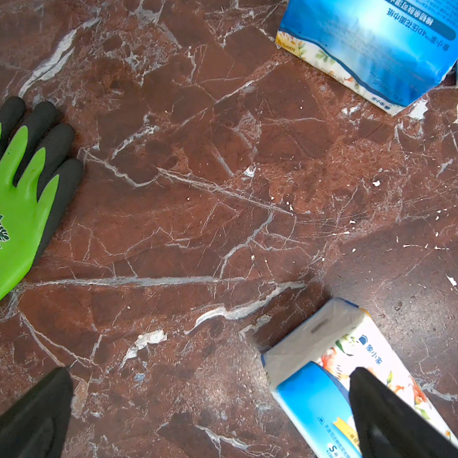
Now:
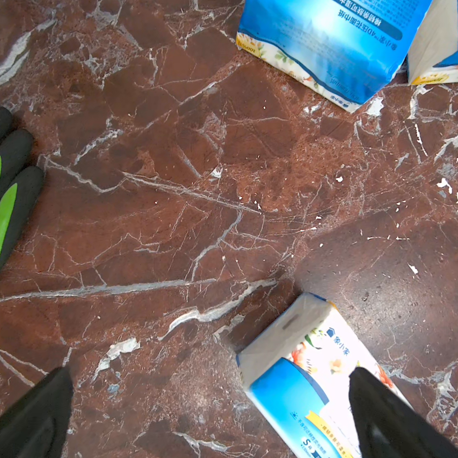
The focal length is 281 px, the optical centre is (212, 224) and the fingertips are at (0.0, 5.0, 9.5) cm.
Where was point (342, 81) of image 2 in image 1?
[386, 82]
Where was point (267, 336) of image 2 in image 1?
[294, 339]
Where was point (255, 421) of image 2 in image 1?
[277, 422]
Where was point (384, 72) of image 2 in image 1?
[433, 74]
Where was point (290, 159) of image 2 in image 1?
[325, 161]
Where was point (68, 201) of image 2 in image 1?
[104, 194]
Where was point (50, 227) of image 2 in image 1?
[87, 218]
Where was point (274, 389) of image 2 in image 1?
[302, 392]
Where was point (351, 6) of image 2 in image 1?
[402, 4]
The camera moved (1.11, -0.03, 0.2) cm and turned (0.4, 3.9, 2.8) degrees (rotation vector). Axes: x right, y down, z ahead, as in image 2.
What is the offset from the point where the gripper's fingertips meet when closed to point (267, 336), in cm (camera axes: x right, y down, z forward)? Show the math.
Same point in image 1: (294, 339)
Lens distortion: small
Without the rotation = (294, 339) rotated by (-0.4, -3.9, -2.8) degrees = (279, 336)
Parallax in x = 279 - 267 = 12 px
Pixels from centre = 279 - 212 = 67 px
Depth = (focal length * move right - pixels from centre * move ahead) / parallax = (281 * 1.11 - 67 * 0.2) / 12 = (311.91 - 13.4) / 12 = 298.51 / 12 = 24.9 cm
Right of the camera ≈ 4.9 cm
Down from the camera ≈ 9.3 cm
From the fingertips = (right, down, depth) - fingertips = (4.9, 9.3, 24.9) - (0.0, 5.0, 9.5) = (4.9, 4.3, 15.4) cm
If I closed now, would that point be between the fingertips? no
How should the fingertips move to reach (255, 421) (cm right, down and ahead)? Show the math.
Same point in image 1: (277, 422)
Lens distortion: small, but non-square pixels can throw off triangulation
Depth ≈ 27.5 cm
Right of the camera ≈ 4.2 cm
Down from the camera ≈ 18.1 cm
From the fingertips = (right, down, depth) - fingertips = (4.2, 18.1, 27.5) - (0.0, 5.0, 9.5) = (4.2, 13.1, 18.0) cm
If I closed now, would that point be between the fingertips? no
